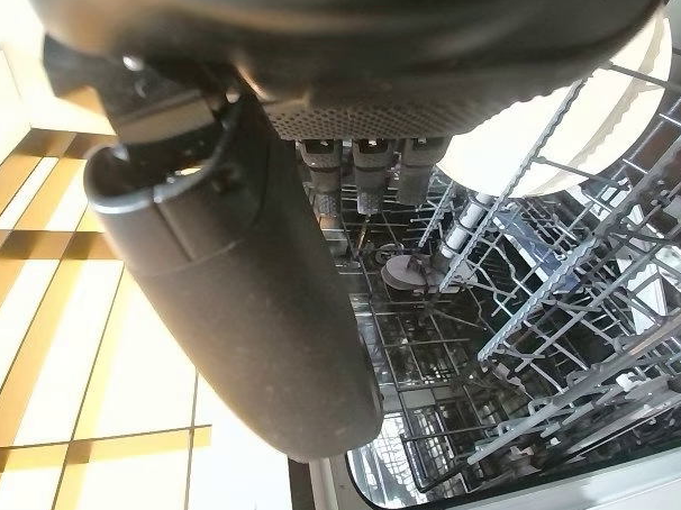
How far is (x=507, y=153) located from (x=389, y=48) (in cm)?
37.6

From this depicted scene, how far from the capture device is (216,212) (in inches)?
1.75

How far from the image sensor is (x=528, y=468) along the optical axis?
311mm

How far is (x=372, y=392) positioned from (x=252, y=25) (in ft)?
0.22

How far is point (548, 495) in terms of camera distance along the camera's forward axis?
0.27 m

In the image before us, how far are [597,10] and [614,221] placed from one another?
271mm

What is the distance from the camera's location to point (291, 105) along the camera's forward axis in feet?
0.21

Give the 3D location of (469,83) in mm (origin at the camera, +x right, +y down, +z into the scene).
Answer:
(20, -26, 54)

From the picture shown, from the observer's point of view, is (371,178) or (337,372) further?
(371,178)

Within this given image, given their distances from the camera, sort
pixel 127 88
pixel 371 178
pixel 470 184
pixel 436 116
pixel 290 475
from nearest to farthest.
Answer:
pixel 127 88
pixel 436 116
pixel 371 178
pixel 290 475
pixel 470 184

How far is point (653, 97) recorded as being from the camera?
290 mm

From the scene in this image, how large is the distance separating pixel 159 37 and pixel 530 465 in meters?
0.40

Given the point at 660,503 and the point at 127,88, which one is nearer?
the point at 127,88

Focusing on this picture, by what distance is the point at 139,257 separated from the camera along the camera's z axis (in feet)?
0.15

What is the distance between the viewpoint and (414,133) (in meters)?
0.08

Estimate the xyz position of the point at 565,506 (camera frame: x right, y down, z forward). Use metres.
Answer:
(0.180, 0.201, 0.266)

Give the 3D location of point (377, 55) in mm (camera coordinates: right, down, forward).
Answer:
(5, -27, 47)

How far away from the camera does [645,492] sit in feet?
0.94

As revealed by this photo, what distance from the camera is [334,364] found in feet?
0.20

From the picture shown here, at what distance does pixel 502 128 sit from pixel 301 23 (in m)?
0.40

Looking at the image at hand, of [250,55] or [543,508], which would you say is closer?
[250,55]

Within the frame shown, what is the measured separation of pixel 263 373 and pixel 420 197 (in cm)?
11.7

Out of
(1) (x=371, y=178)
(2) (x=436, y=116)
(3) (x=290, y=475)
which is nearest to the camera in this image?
(2) (x=436, y=116)
